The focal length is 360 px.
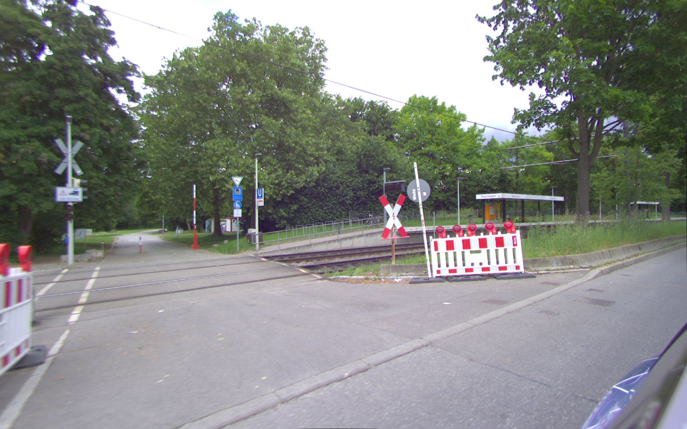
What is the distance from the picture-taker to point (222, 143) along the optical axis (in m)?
25.9

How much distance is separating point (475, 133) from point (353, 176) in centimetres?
2763

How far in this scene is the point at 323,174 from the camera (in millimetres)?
29256

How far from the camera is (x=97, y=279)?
1034 centimetres

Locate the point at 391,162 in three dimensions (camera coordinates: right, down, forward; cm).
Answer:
(449, -389, 3027)

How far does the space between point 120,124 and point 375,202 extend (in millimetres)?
19371

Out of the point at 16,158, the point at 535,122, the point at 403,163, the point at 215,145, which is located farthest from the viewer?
the point at 403,163

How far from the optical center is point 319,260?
15.8 m

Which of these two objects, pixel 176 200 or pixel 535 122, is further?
pixel 176 200

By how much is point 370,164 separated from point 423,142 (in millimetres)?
19057

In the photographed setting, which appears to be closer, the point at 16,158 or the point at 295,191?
the point at 16,158

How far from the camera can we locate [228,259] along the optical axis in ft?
47.6

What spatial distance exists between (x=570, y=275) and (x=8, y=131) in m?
21.3

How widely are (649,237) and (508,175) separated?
2966 centimetres

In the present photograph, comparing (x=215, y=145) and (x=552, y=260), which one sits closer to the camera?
(x=552, y=260)

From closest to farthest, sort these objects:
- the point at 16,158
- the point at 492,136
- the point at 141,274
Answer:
the point at 141,274
the point at 16,158
the point at 492,136

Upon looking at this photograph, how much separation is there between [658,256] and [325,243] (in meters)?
14.2

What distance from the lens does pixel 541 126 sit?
14.5 metres

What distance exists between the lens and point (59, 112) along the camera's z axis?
1723cm

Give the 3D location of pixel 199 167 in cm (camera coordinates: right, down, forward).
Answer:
(-1067, -317, 2714)

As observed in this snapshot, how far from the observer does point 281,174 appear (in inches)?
1070

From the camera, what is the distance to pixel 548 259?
9219mm

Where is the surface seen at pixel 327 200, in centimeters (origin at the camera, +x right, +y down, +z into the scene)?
(-91, -82, 2853)
